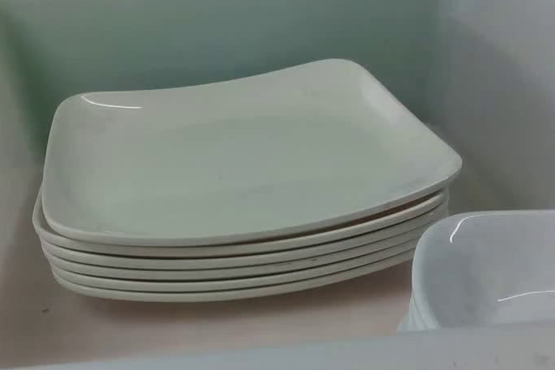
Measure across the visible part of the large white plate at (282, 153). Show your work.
True size ~ 22.6 cm
Edges: (43, 184), (430, 130)
Size in the image = sqrt((430 - 43)**2 + (184 - 130)**2) = 391 px
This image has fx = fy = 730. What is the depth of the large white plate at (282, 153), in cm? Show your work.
Distance from the camera = focal length * true size / size in the image = 730 * 22.6 / 391 = 42.2 cm
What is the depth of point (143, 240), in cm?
36.0
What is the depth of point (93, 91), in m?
0.542
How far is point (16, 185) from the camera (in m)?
0.519
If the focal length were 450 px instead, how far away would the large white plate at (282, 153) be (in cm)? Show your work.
Distance from the camera = focal length * true size / size in the image = 450 * 22.6 / 391 = 26.0 cm
